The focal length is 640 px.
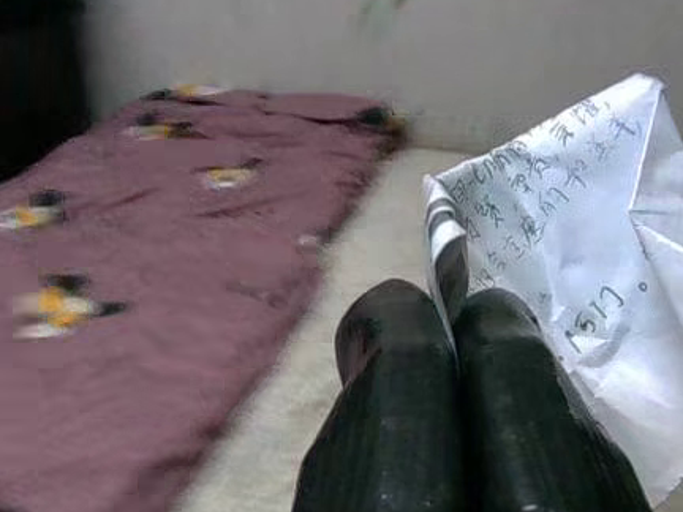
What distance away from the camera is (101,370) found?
0.69m

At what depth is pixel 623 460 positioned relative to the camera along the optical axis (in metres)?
0.06

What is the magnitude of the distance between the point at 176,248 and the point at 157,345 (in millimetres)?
228

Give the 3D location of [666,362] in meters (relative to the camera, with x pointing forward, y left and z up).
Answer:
(0.113, -0.059, -0.019)

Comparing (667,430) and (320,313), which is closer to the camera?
(667,430)

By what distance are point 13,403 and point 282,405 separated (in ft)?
0.85

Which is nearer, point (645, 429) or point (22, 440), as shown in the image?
point (645, 429)

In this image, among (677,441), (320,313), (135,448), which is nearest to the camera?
(677,441)

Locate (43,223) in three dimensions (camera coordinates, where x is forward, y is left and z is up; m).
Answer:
(1.007, 0.444, 0.047)

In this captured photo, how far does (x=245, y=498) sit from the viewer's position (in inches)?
22.26

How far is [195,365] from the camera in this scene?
0.69 metres

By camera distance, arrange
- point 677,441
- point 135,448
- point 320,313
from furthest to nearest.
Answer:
point 320,313 > point 135,448 > point 677,441

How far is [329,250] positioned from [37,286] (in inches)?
15.37

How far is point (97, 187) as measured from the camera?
1.11 m

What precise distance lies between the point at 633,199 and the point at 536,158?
2.1cm

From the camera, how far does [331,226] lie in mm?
1010

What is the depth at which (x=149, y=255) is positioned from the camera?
3.002ft

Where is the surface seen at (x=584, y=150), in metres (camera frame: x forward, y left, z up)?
(0.129, -0.049, 0.021)

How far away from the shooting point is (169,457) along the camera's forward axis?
57.3 cm

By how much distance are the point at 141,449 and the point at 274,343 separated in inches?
8.36

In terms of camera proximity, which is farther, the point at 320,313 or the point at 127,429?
the point at 320,313

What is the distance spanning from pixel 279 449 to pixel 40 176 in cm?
77.4

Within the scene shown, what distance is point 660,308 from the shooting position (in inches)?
4.52
